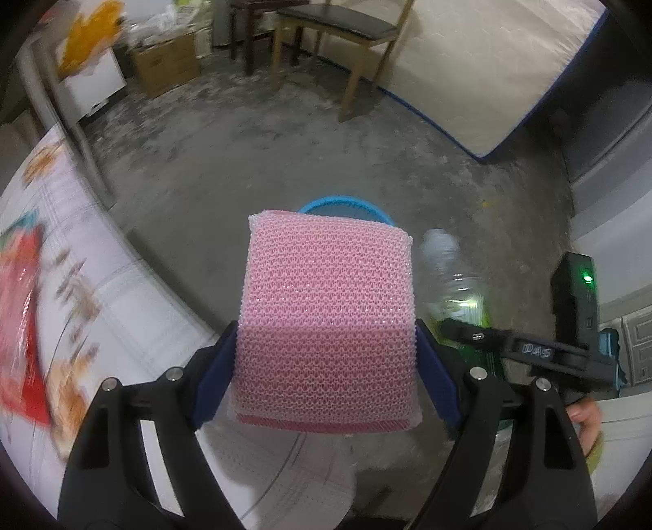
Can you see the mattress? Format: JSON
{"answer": true}

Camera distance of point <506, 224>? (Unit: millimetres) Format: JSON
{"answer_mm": 950}

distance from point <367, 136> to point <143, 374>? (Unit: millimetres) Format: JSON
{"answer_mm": 1038}

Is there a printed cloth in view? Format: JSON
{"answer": true}

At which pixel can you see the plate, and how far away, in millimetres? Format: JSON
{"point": null, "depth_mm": null}

